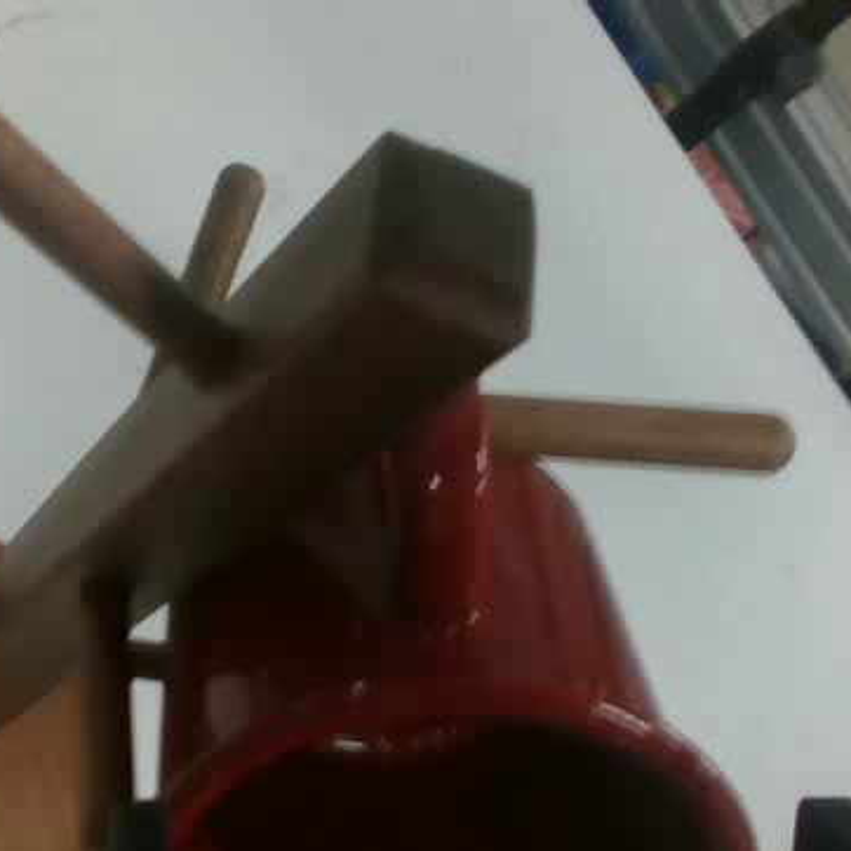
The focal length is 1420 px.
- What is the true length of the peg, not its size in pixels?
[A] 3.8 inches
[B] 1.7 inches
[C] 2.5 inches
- [B] 1.7 inches
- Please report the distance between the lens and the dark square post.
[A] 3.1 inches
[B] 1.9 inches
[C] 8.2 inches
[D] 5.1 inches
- [C] 8.2 inches
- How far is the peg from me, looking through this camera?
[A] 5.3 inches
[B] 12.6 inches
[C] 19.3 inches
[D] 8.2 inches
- [D] 8.2 inches
